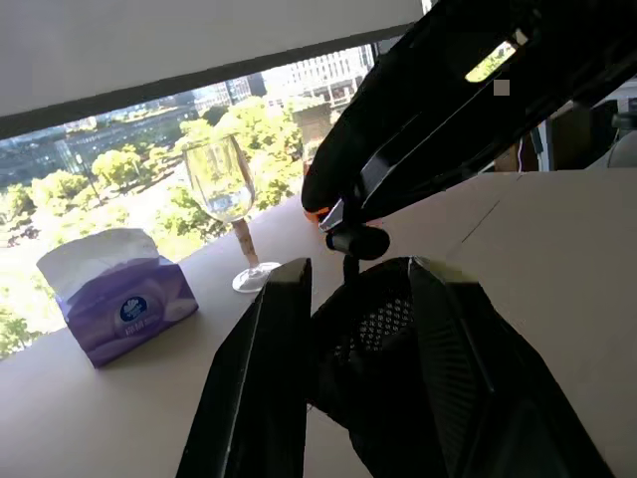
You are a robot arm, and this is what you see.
[request] What's the camera depth reading for the spot at pixel (426, 297)? Use inches. Don't use digits.
[reply] three inches
[request] Is the spot at pixel (386, 170) less than 4.2 inches from the camera? Yes or no?
[reply] yes
[request] Distance between the spot at pixel (426, 297) and the spot at pixel (484, 162) please
Use inches. Don't use digits.
[reply] one inch
[request] Please report the distance between the lens and the spot at pixel (345, 118). Use inches. Don't use digits.
[reply] four inches
[request] camera to the spot at pixel (484, 162) distance pls
Use inches. Don't use digits.
[reply] three inches
[request] Has the spot at pixel (465, 281) got more than 7 inches of space between it and the camera? Yes or no?
[reply] no
[request] I want the one farther from the camera, the spot at pixel (333, 129) or the spot at pixel (476, 442).
[reply] the spot at pixel (333, 129)
[request] Please compute the straight-line distance between the spot at pixel (465, 281) and the spot at pixel (333, 129). Use inches. Don't use digits.
[reply] two inches
